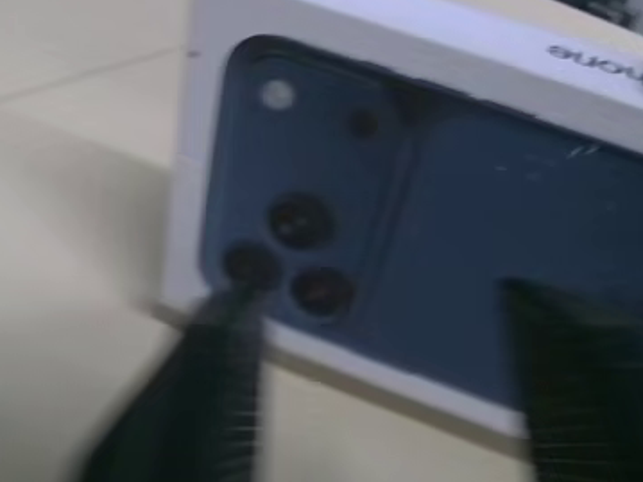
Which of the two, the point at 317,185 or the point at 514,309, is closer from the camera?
the point at 514,309

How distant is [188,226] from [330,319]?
0.046 m

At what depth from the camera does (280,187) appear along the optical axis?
17.8 cm

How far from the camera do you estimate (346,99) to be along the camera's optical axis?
162 millimetres

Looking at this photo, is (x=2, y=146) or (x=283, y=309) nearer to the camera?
(x=283, y=309)

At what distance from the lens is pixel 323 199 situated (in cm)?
17.9

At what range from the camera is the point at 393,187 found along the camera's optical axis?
16.7 centimetres

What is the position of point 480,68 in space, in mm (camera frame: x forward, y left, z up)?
(146, -33, 36)

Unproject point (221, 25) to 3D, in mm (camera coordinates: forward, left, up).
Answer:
(158, 22, 48)

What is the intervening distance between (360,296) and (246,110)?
5.6 cm

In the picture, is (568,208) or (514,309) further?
(568,208)

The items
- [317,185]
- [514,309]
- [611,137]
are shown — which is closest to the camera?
[514,309]

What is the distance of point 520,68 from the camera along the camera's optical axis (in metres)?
0.143

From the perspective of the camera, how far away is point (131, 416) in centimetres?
7.3

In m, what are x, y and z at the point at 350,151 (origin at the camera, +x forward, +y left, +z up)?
(0.167, -0.007, 0.021)

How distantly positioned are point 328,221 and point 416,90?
43 mm

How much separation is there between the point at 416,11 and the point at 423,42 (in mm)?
12

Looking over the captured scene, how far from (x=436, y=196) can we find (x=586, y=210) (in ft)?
0.108

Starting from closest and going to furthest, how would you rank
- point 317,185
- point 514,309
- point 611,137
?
1. point 514,309
2. point 611,137
3. point 317,185

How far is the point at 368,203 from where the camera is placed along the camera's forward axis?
17.3cm

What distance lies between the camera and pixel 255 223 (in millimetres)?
183

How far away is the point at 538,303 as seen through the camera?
0.096 m

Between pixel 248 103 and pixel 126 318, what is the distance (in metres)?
0.081
